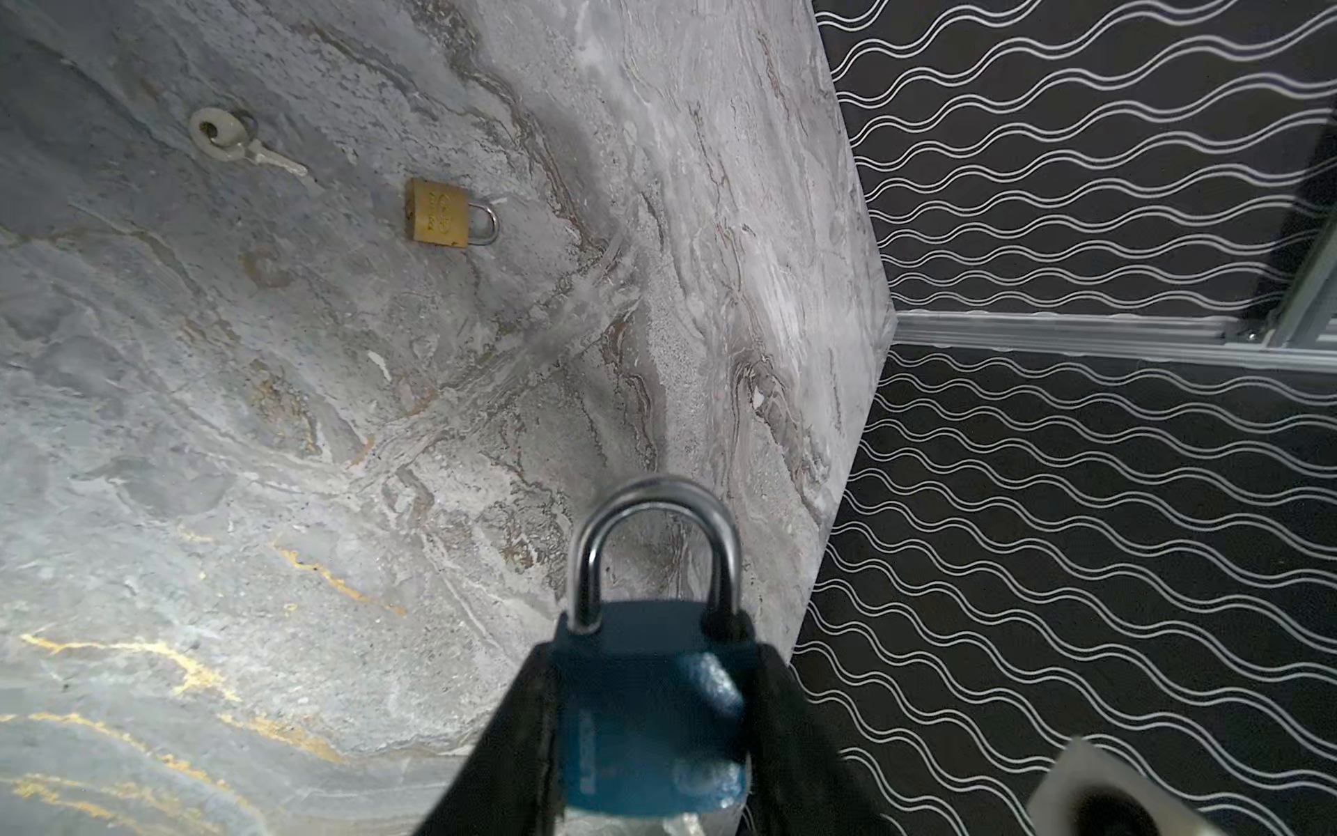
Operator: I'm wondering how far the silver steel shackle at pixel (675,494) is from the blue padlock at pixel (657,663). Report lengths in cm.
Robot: 2.6 cm
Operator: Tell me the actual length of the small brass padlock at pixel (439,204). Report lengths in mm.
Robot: 45 mm
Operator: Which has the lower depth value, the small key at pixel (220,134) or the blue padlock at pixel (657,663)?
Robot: The blue padlock
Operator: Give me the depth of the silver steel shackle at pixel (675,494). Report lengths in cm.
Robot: 8.3 cm
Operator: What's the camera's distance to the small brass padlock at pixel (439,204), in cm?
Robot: 20.7 cm
